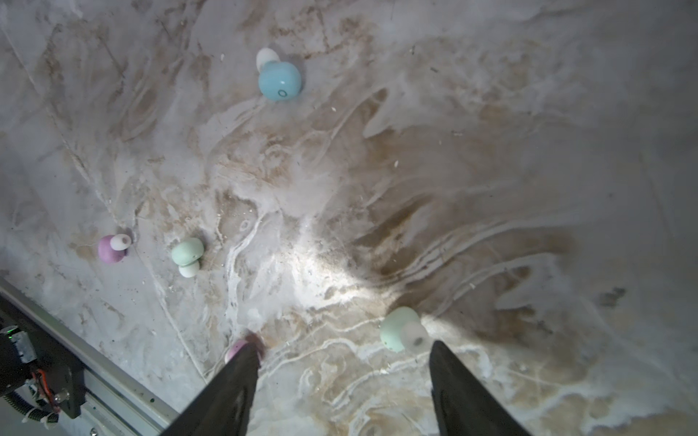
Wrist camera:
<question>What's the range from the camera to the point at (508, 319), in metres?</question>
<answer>0.107</answer>
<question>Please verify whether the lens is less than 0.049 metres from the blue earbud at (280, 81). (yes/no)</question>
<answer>no</answer>
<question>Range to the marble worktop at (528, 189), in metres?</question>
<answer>0.097</answer>
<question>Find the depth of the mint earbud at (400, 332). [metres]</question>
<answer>0.114</answer>
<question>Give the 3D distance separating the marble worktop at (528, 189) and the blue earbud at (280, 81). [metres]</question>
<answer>0.116</answer>
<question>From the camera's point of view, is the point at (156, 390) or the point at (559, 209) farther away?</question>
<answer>point at (156, 390)</answer>
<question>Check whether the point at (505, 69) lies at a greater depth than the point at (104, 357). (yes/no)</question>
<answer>no</answer>
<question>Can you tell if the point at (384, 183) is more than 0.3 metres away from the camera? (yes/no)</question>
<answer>no</answer>
